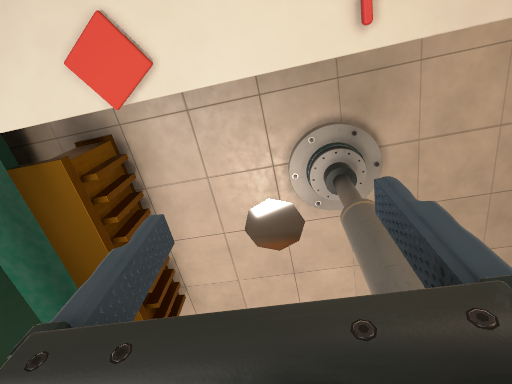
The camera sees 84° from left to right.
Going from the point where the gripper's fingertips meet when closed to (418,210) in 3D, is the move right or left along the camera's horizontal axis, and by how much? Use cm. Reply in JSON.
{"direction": "right", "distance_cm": 5.5}

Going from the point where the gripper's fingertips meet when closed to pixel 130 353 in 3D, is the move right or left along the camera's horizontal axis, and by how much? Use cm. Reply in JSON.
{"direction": "left", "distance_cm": 3.2}

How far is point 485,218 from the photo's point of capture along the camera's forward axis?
1280 mm

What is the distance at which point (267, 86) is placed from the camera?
3.593 ft

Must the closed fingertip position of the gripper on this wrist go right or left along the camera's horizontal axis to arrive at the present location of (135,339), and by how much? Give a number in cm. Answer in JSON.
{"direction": "left", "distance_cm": 3.3}

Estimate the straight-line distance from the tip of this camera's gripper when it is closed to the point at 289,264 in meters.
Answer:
1.358

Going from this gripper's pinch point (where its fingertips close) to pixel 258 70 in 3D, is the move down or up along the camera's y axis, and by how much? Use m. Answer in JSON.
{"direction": "up", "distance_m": 0.140}

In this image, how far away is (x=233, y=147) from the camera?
1.206 m

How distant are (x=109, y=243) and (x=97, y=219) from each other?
0.341 ft

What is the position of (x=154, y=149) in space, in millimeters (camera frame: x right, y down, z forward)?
(-440, -184, 1230)

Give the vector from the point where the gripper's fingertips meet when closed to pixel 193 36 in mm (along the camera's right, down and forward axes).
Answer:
(-70, -170, 137)

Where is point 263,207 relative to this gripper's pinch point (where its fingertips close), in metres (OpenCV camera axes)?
(0.029, 0.061, 1.168)

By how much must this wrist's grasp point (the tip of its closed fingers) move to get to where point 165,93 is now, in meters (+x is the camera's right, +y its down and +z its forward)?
(-0.106, -0.121, 0.163)

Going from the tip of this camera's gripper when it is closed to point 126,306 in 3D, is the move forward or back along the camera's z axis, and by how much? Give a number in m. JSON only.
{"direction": "back", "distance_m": 0.041}

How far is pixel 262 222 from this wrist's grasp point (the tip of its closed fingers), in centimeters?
121.0

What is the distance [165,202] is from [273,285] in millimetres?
711

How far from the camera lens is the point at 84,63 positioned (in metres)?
0.301

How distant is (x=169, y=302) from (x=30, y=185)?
762 mm

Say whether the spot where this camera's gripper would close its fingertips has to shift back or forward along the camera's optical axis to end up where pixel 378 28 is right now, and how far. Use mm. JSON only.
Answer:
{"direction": "forward", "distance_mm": 125}

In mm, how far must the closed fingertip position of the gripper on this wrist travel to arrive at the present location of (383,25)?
244
